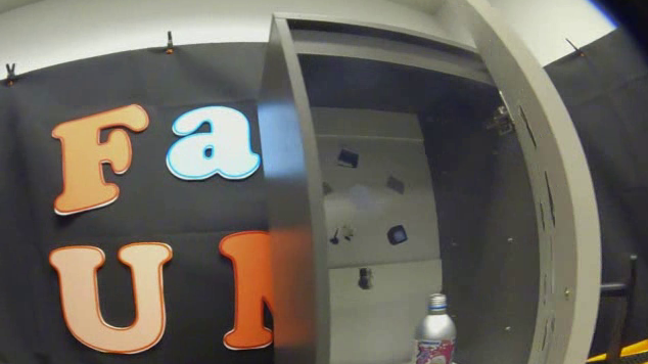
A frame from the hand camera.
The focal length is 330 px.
Locate the silver bottle with one point. It may not be in the frame, in which case answer can't see it.
<430, 355>
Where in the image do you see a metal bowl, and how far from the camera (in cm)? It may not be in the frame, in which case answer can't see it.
can't see it
depth of the surface at <216, 190>
Give it in cm. Reply in plain English.
It's roughly 75.1 cm from the lens.
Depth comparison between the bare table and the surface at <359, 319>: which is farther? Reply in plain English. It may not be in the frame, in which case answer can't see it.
can't see it
Camera-to-surface at <51, 319> range (cm)? Reply in plain English.
52.4 cm or so.
